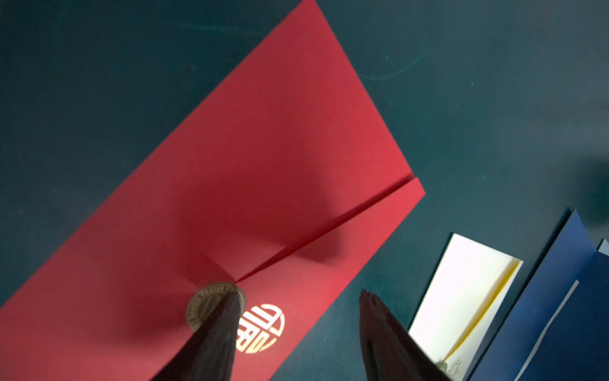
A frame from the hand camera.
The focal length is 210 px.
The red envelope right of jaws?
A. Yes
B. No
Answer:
B. No
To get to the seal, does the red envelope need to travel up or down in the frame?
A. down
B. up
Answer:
A. down
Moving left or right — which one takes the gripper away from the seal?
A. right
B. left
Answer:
A. right
